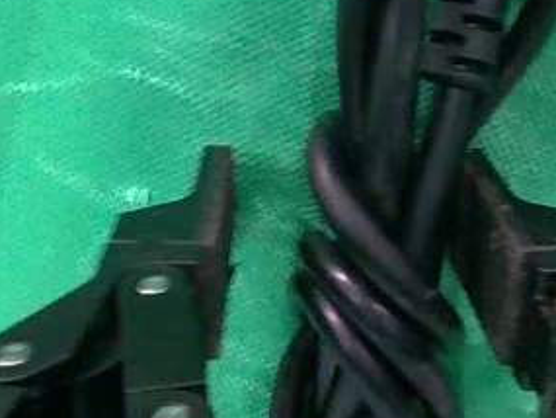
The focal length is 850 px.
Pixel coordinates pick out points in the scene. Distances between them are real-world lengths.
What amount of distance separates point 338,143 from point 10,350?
0.214 feet

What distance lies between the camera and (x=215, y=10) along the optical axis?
161 mm

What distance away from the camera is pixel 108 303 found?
0.122m

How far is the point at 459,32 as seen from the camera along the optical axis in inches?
5.29

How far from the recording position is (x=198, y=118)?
0.166 m

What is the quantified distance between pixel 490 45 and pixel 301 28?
0.127ft

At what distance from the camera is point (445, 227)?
14.8 centimetres

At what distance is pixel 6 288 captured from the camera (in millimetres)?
183

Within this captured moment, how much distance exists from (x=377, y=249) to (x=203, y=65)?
0.051 m

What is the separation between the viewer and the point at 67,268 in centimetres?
17.9

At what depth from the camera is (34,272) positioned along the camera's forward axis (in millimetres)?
181

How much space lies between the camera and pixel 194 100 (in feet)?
0.543

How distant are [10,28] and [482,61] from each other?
95 mm

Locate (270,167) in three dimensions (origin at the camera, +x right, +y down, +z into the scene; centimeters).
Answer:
(-0.1, -0.8, 16.5)

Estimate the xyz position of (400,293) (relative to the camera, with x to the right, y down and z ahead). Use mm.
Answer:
(21, 14, 143)

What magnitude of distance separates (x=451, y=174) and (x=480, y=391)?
5.0 cm

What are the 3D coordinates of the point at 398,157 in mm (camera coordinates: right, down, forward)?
(21, -9, 144)
